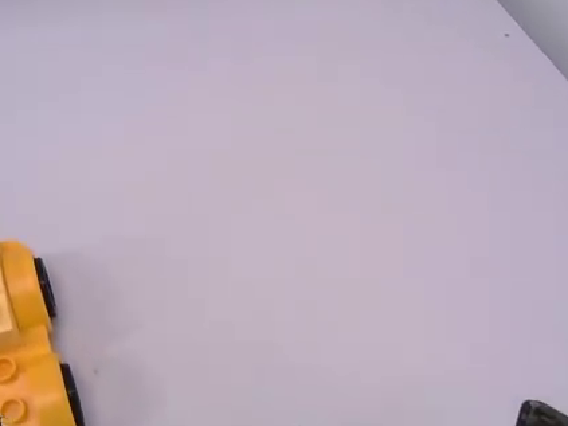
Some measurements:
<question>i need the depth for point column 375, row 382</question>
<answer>9.6 in</answer>
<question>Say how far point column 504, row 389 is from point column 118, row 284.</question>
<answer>7.6 in</answer>
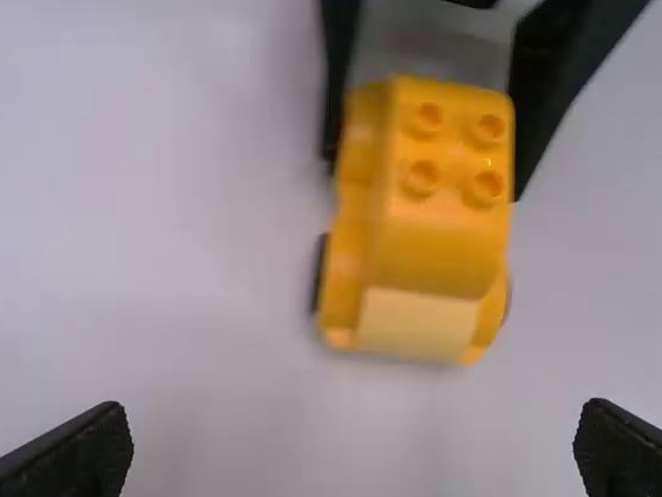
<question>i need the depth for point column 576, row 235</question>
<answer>6.9 in</answer>
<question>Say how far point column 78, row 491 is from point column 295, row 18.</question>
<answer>7.0 in</answer>
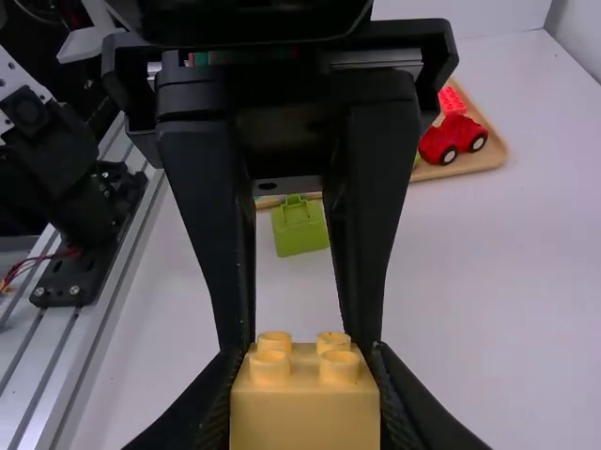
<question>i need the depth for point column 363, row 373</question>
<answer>3.2 in</answer>
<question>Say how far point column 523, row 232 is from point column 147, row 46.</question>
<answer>16.9 in</answer>
